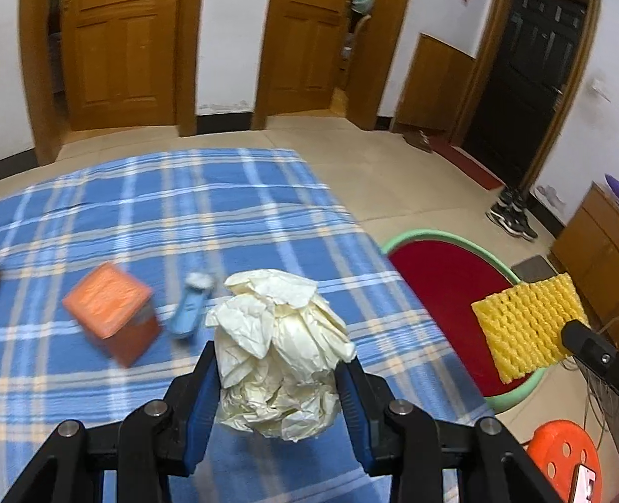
Input: Which is closest to the camera between the spot at (397, 64) and the spot at (280, 181)?
A: the spot at (280, 181)
B: the spot at (397, 64)
Output: A: the spot at (280, 181)
Input: If I drew a straight line from the spot at (310, 411) to the spot at (237, 483), how long would it be?
A: 24.7 centimeters
B: 6.1 centimeters
C: 9.7 centimeters
D: 15.5 centimeters
Output: C: 9.7 centimeters
Input: How far is the spot at (237, 483) from me, looking through this camera?
A: 29.5 centimeters
B: 13.7 centimeters
C: 6.3 centimeters
Output: B: 13.7 centimeters
Input: Say whether the spot at (176, 495) is located less than 7.3 centimeters from the camera that shot this.
A: Yes
B: No
Output: B: No
Input: which one is more distant the spot at (467, 313) or the spot at (191, 453)
A: the spot at (191, 453)
B: the spot at (467, 313)
Output: B: the spot at (467, 313)
Input: How far are the spot at (191, 453) and the spot at (280, 181) from each other?
A: 260.3 centimeters
B: 33.8 centimeters
C: 131.8 centimeters
D: 66.7 centimeters
Output: B: 33.8 centimeters
Input: please estimate depth for the spot at (310, 411)
A: 2.2 centimeters
B: 1.0 centimeters
C: 4.5 centimeters
D: 9.5 centimeters
Output: D: 9.5 centimeters
